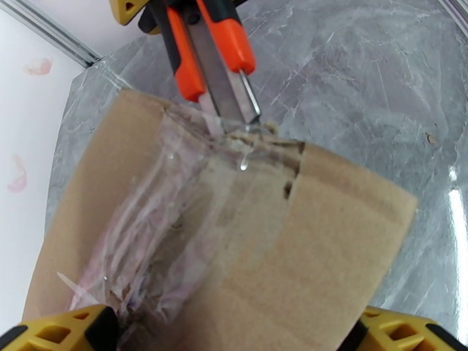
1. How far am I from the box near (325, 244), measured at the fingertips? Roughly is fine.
5 centimetres
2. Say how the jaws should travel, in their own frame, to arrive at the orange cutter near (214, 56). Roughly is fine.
1 centimetre to the left, 8 centimetres up and 4 centimetres forward
